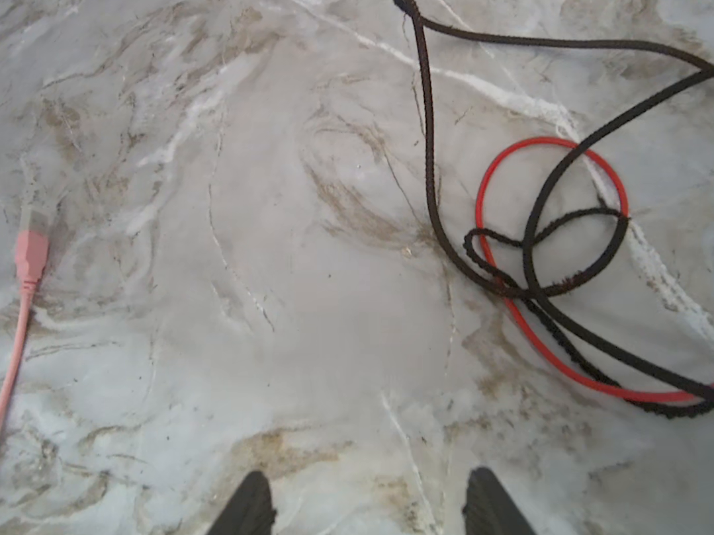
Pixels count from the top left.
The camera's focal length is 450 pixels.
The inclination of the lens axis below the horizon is 65 deg.
